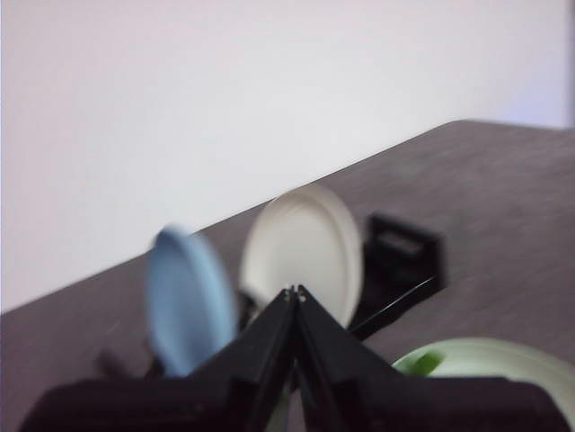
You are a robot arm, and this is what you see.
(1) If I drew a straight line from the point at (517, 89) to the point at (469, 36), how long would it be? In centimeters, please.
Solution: I get 28.1 centimeters.
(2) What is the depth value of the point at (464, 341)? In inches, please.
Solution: 16.2 inches or so.
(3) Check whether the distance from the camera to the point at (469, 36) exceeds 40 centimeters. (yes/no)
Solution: yes
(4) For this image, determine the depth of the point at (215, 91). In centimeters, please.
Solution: I'd say 75.6 centimeters.
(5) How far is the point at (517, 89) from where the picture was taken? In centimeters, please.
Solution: Its depth is about 120.8 centimeters.
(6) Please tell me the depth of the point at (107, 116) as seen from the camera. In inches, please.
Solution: Estimated at 26.7 inches.
